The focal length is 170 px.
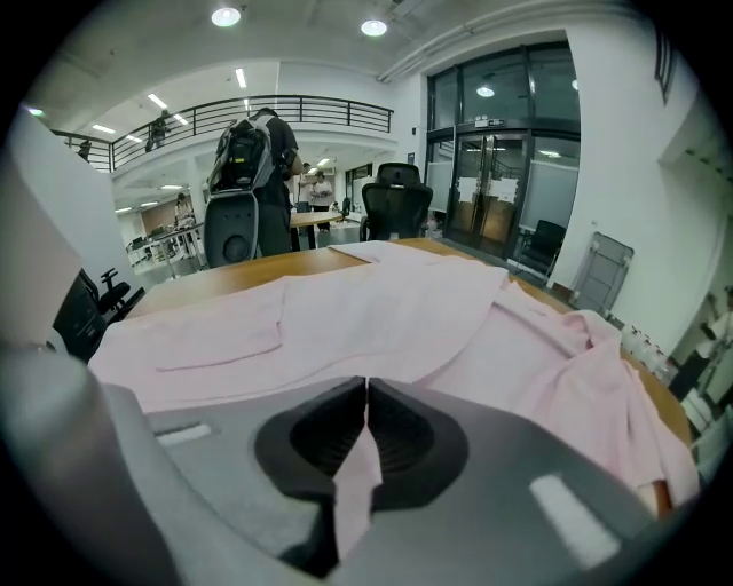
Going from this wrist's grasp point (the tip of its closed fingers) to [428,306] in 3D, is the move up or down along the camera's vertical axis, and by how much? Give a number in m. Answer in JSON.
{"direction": "up", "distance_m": 0.033}

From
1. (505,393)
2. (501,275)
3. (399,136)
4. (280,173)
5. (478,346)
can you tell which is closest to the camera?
(505,393)

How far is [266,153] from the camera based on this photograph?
65.0 centimetres

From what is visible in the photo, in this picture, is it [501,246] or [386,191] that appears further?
[501,246]

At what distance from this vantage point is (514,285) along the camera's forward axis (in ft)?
1.086

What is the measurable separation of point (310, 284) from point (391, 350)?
0.587 feet

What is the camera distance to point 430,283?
0.314 m

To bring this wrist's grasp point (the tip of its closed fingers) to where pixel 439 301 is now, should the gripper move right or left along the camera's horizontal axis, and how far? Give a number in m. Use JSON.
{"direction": "right", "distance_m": 0.125}

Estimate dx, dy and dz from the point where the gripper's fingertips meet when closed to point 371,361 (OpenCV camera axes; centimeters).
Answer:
(1.1, 2.0, 7.3)

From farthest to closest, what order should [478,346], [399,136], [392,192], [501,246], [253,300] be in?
[399,136], [501,246], [392,192], [253,300], [478,346]

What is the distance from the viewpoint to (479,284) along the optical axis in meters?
0.315

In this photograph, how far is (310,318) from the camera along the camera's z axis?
22.7 cm

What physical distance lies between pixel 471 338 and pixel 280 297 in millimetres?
296

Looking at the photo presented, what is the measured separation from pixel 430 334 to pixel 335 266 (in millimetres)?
285

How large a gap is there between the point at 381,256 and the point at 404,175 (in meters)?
0.949

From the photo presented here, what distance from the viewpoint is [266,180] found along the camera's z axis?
733 mm

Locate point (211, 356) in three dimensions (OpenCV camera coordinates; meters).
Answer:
(-0.194, 0.078, 0.163)

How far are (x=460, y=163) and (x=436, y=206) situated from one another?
1217 millimetres

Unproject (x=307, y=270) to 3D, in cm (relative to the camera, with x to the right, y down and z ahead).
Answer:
(-14.3, -5.4, 39.6)

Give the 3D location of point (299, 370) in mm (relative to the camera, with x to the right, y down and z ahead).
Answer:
(-70, 79, 162)

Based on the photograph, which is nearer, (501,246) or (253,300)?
(253,300)

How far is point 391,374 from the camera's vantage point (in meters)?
0.167

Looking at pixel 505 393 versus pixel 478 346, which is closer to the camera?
pixel 505 393

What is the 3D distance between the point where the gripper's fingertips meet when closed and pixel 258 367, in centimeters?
12.7

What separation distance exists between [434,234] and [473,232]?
939mm

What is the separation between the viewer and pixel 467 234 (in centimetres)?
350.2

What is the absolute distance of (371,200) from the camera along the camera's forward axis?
1205 mm
